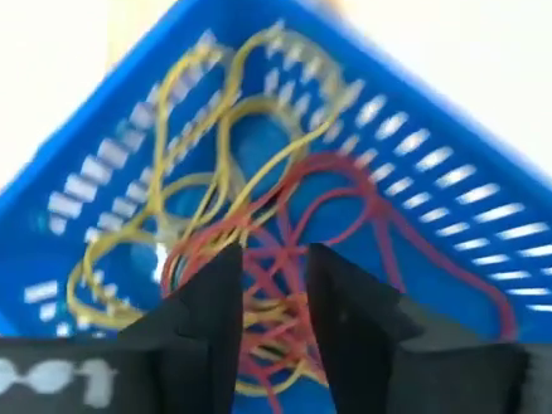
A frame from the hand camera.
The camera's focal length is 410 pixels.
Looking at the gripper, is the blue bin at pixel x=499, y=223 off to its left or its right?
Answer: right
